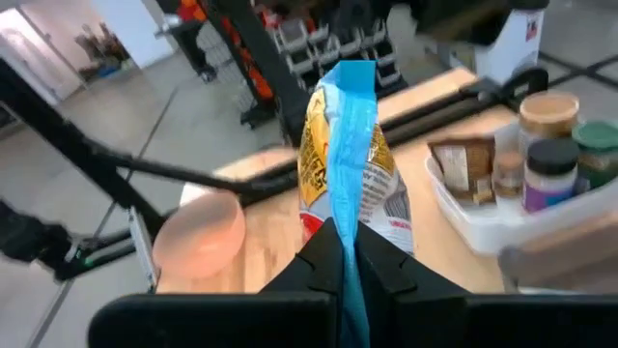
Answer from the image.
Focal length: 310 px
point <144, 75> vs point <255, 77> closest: point <255, 77>
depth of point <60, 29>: 4.5 metres
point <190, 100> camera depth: 4.0 metres
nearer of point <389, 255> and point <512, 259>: point <389, 255>
